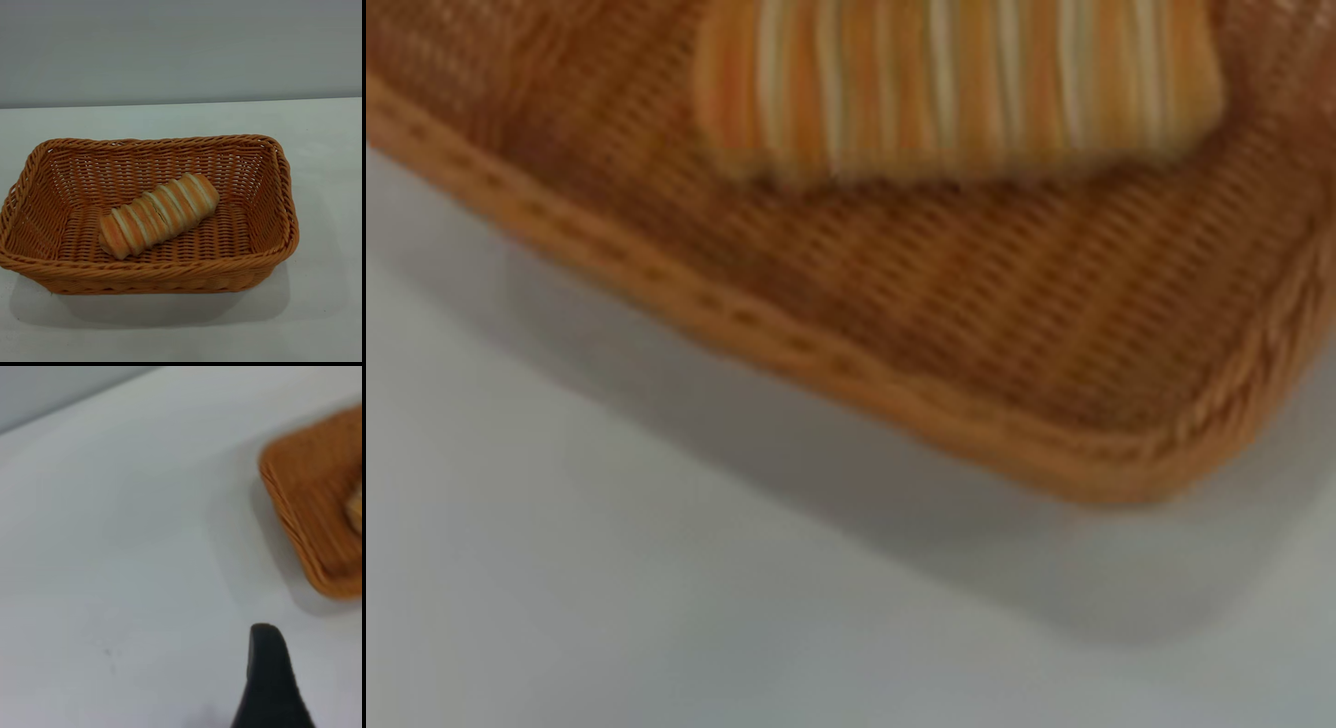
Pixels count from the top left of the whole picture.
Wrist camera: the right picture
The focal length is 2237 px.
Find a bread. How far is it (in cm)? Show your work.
Pixel: (958, 68)
Edge pixels: (692, 78), (1218, 57)
Apparent size = √((1218 − 692)² + (78 − 57)²) = 526 px
True size ≈ 14.2 cm
Depth = focal length × true size ÷ apparent size = 2237 × 14.2 ÷ 526 = 60.4 cm
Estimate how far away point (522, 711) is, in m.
0.580
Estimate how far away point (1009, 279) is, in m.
0.619
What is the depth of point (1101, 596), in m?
0.589
